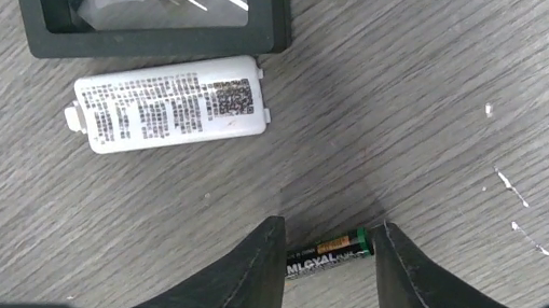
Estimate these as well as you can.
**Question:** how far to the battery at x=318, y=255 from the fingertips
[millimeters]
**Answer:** About 9 millimeters.

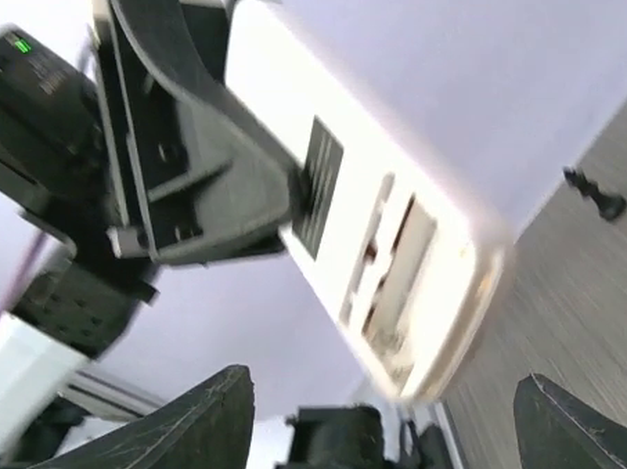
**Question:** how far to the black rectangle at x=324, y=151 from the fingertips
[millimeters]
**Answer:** About 61 millimeters.

